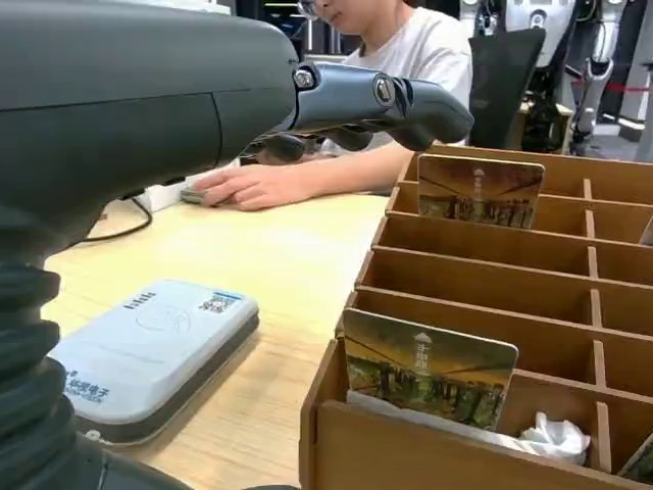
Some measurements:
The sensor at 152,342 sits 245 mm from the camera.
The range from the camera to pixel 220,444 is 215 mm.
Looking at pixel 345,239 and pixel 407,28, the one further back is pixel 407,28.
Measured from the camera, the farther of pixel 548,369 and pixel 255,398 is pixel 255,398.
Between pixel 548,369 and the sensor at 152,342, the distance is 196 mm.
